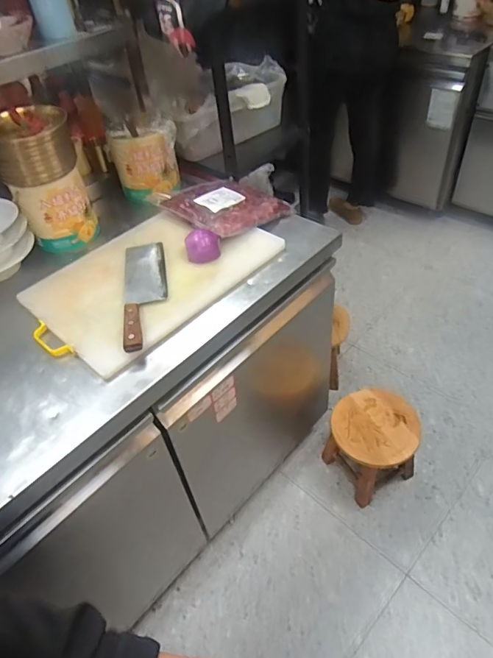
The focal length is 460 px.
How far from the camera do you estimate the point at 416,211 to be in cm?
240.4

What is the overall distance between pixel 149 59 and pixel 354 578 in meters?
1.53

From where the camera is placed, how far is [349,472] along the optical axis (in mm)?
1463

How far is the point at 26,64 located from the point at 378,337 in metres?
1.48

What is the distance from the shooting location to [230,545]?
1343 millimetres

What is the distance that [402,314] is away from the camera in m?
1.94

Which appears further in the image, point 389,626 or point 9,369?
point 389,626

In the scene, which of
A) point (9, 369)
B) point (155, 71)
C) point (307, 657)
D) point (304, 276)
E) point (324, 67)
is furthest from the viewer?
point (324, 67)

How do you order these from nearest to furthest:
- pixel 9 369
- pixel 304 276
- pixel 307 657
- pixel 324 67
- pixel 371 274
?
pixel 9 369
pixel 304 276
pixel 307 657
pixel 324 67
pixel 371 274

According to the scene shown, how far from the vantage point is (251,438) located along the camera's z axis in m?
1.29

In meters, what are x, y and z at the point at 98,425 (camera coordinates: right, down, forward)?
(-0.234, 0.152, 0.723)

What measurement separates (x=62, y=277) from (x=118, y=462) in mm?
411

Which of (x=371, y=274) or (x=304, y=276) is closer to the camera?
(x=304, y=276)

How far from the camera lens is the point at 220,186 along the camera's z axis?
112.7cm

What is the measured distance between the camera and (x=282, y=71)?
1.32 meters

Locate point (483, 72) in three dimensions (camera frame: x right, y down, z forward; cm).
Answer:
(96.9, -104.7, 187.5)

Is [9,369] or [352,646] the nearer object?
[9,369]

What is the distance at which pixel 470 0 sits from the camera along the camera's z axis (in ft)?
6.75

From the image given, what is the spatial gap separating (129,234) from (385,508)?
1.07m

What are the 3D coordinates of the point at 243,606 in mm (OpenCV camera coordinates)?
(-7, 743, 1231)

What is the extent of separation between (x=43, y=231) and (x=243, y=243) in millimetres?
443

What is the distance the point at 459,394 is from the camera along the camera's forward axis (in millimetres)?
1653

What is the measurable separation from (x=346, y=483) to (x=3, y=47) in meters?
1.43
